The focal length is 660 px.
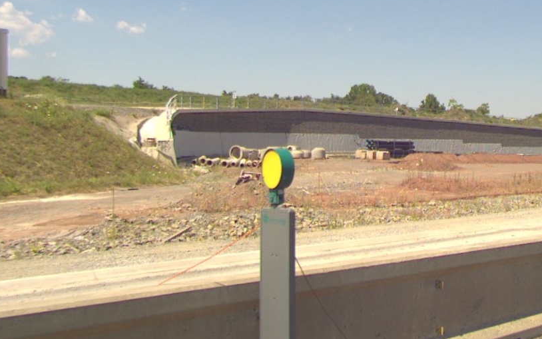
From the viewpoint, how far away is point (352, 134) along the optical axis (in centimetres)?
7522

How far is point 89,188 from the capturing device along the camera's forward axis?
26733 mm

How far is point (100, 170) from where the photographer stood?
3009cm

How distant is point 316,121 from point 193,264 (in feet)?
207

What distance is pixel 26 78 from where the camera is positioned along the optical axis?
62756 millimetres

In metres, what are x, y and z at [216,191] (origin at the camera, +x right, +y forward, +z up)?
(-1.62, 21.33, -0.67)

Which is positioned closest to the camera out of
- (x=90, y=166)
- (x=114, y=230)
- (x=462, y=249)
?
(x=462, y=249)

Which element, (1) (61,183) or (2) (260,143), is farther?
(2) (260,143)

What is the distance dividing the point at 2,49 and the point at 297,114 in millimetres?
39918

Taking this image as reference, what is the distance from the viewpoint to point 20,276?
333 inches

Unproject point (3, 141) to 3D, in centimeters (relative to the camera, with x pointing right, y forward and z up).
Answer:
(-1021, 2748, 106)

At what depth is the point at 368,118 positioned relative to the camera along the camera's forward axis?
77.3 m

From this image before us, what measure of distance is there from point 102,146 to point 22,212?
519 inches

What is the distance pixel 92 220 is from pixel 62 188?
694 centimetres

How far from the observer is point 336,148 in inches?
2891

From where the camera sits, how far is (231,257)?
1013 centimetres

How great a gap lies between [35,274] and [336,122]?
219 feet

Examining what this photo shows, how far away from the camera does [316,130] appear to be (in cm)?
7209

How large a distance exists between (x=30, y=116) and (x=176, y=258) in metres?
22.8

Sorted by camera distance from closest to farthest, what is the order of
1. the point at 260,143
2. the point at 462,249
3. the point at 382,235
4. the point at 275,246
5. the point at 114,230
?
the point at 462,249
the point at 275,246
the point at 382,235
the point at 114,230
the point at 260,143

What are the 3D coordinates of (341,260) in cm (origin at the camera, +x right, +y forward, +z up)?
(102, 939, -125)

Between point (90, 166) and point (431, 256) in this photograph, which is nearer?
point (431, 256)

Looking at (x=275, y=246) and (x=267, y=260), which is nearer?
(x=267, y=260)
